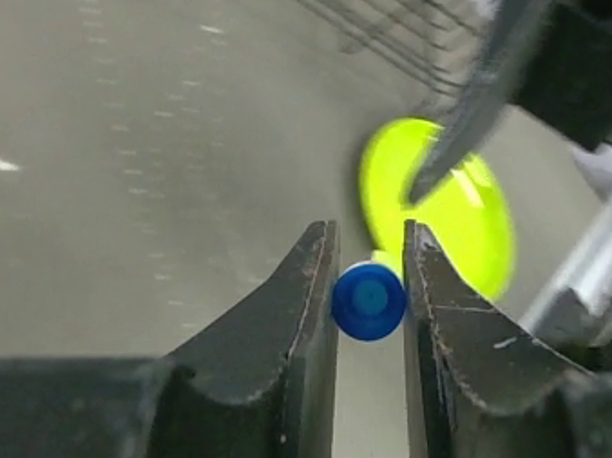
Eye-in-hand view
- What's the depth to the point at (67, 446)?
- Roughly 3.4 centimeters.
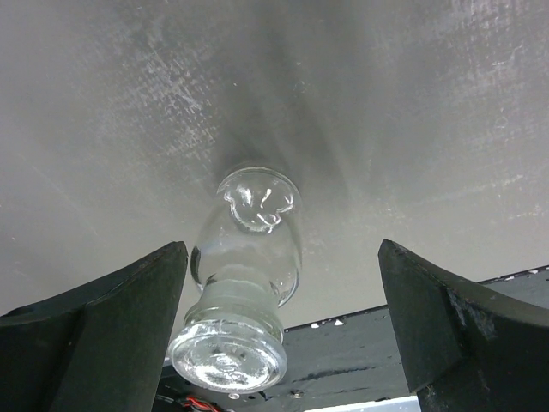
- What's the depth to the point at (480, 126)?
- Roughly 14.5 centimeters.
